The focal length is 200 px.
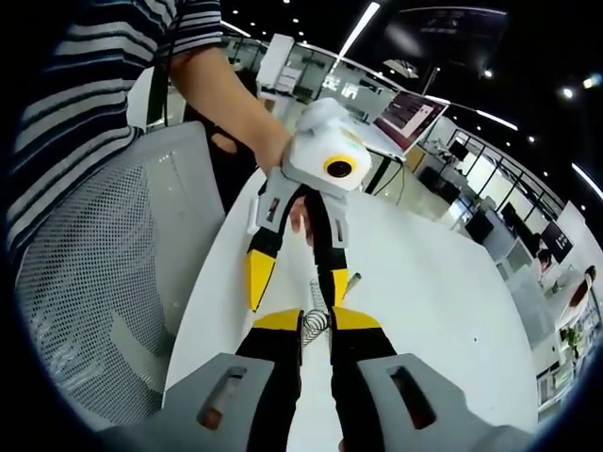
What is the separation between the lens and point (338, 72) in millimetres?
3910

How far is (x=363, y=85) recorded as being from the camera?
4.057 m

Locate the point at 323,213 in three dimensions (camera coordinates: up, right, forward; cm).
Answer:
(1.0, 1.4, 20.3)

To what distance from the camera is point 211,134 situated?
88.5 cm

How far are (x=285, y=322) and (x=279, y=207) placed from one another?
110mm

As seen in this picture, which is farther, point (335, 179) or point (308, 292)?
point (308, 292)

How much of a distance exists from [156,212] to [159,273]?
7.5cm

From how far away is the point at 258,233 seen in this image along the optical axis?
0.165 metres

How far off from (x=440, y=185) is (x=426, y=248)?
4.522 metres

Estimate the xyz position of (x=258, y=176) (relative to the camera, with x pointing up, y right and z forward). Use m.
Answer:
(0.115, -0.125, 0.470)

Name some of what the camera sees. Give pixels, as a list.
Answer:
- spring [317, 325]

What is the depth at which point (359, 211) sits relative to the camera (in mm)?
521

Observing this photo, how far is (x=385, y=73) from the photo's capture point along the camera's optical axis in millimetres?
3809

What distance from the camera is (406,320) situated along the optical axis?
0.973 ft

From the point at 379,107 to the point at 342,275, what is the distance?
540.2 cm

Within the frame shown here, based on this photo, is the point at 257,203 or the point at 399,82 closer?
the point at 257,203

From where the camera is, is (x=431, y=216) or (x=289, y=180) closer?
(x=289, y=180)

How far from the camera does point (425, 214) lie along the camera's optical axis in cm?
290.3
